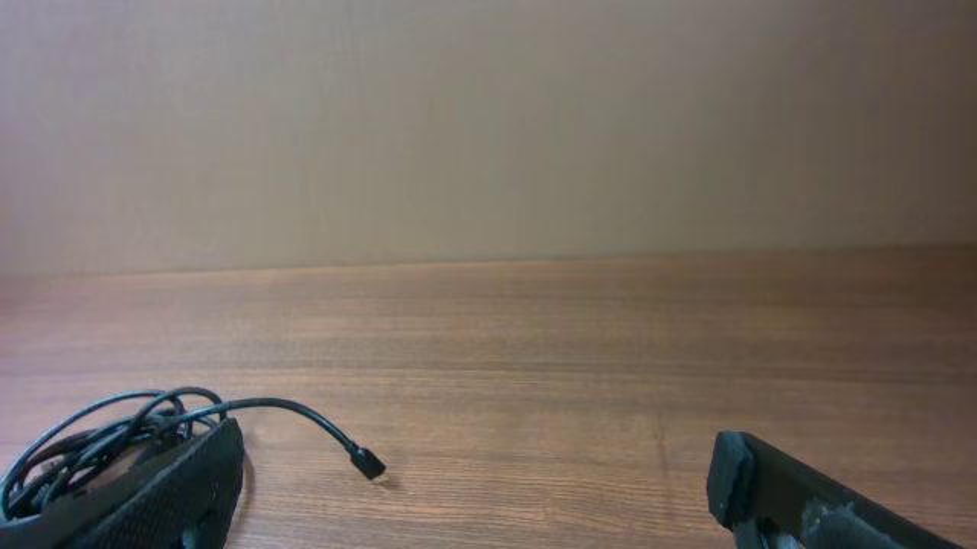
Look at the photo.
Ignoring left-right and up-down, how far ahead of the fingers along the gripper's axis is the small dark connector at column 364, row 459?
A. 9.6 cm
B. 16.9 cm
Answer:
B.
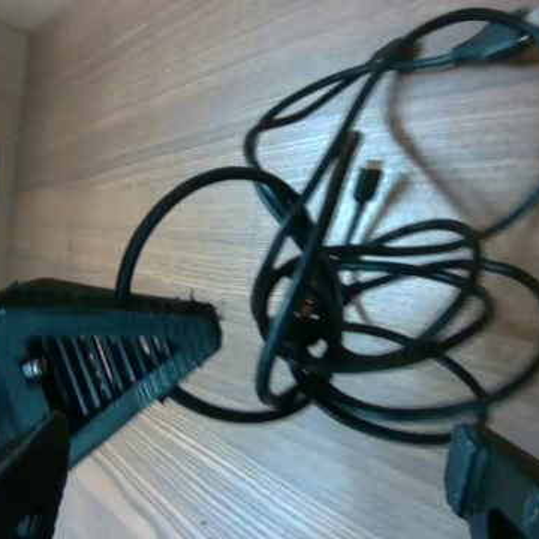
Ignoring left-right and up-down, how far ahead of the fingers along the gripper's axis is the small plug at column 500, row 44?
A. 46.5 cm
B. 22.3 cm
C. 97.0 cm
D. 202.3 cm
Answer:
B.
